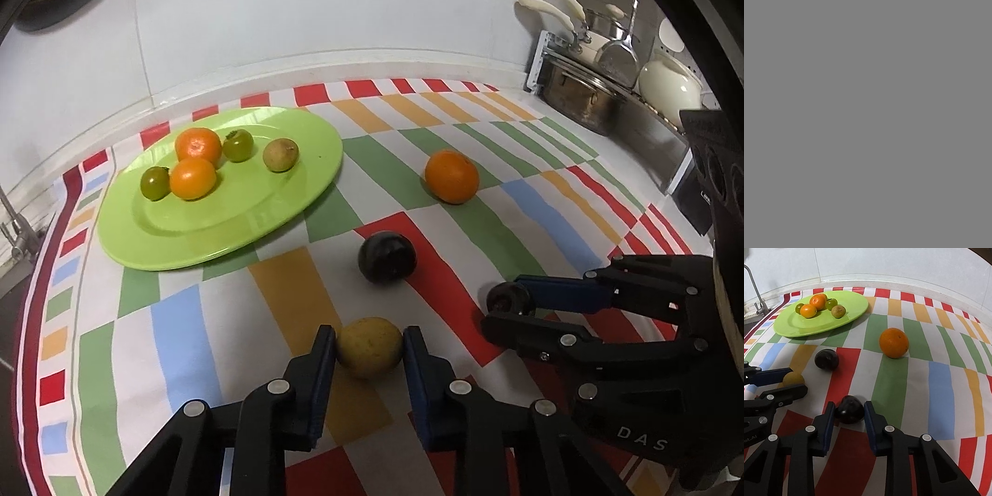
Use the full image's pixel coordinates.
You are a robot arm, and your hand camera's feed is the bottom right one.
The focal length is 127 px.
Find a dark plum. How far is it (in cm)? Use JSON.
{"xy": [826, 359], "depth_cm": 14.7}
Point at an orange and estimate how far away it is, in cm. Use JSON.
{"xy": [893, 343], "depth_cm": 14.6}
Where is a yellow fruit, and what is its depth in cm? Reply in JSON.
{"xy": [794, 378], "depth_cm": 13.5}
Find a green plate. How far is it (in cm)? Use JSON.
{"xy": [810, 328], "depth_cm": 21.4}
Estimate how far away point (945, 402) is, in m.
0.12
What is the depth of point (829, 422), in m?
0.09
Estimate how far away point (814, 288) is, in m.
0.35
